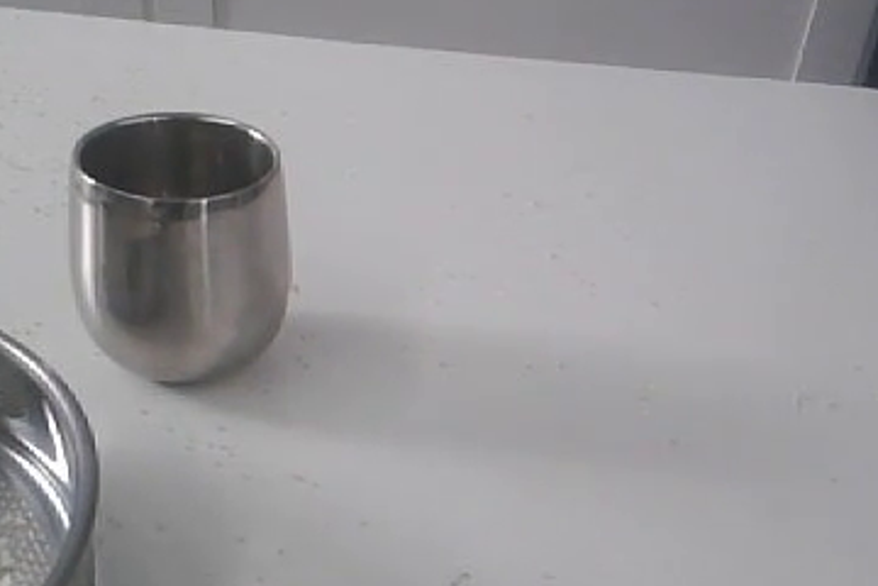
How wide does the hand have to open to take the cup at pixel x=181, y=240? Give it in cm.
approx. 7.0 cm

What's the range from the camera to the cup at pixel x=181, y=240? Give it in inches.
approx. 14.4 in

